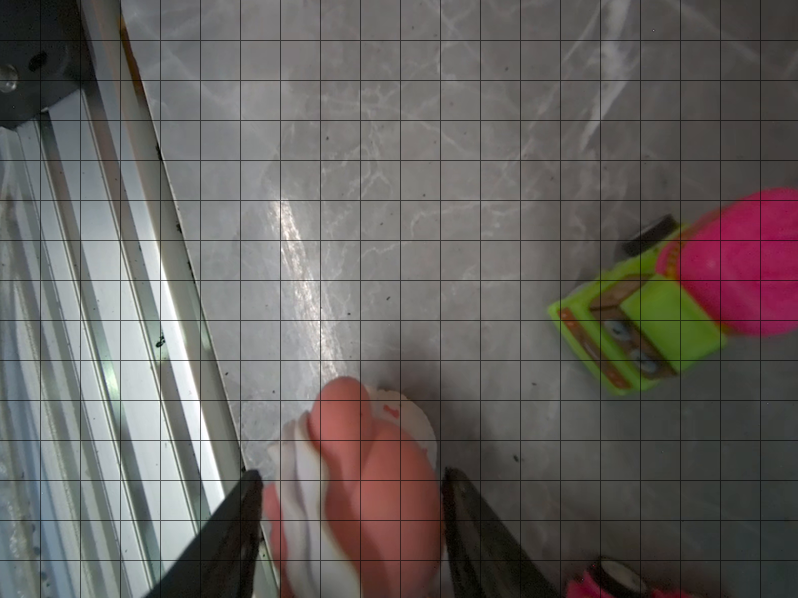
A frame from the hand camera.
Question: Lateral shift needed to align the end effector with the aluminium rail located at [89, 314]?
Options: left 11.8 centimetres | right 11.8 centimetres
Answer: left 11.8 centimetres

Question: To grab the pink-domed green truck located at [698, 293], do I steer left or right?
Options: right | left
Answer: right

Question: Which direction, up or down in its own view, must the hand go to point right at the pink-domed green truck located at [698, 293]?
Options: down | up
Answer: up

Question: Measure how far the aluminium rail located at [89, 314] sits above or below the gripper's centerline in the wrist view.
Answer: up 1.0 centimetres

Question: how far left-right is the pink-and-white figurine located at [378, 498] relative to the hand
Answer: right 0.7 centimetres

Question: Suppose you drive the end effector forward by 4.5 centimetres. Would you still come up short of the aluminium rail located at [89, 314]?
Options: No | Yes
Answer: Yes

